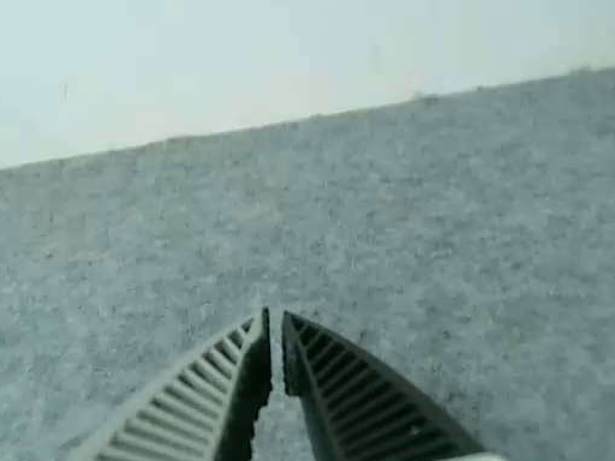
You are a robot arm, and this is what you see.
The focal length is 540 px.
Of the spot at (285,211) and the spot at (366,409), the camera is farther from the spot at (285,211).
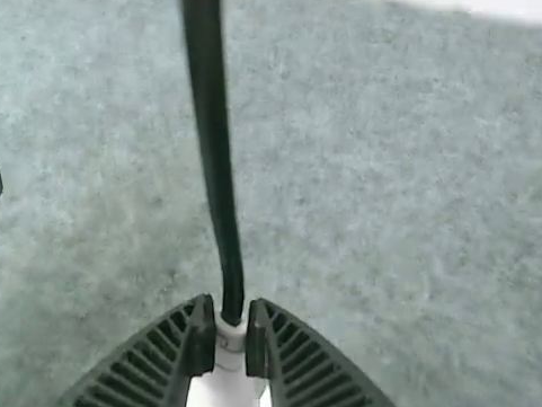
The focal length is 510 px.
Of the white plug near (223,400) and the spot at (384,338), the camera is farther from the spot at (384,338).
